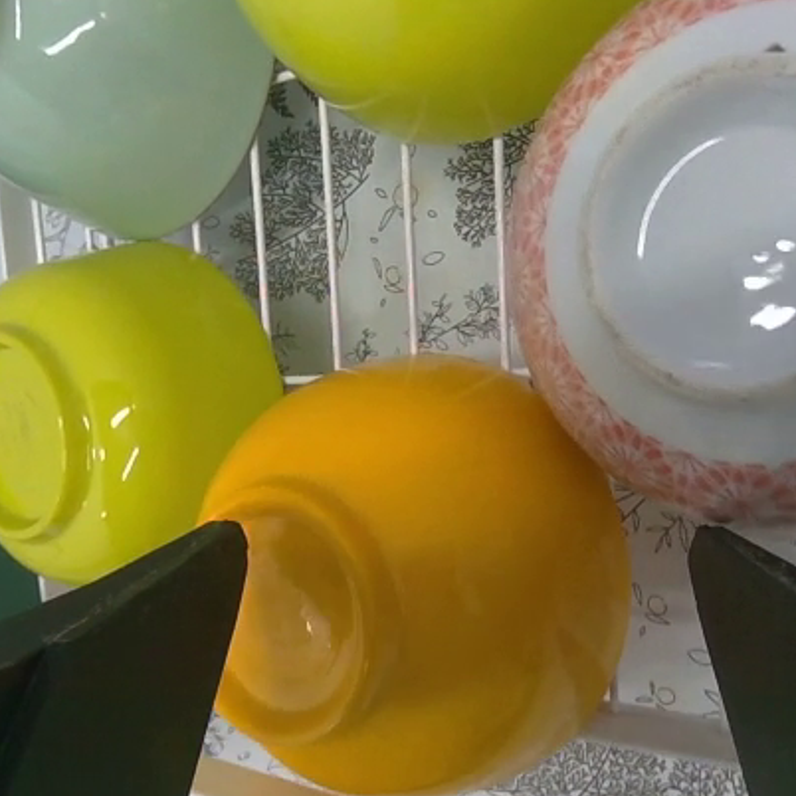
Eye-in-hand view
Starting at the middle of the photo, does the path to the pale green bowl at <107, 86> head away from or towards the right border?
away from
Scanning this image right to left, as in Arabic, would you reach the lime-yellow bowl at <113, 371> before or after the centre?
after
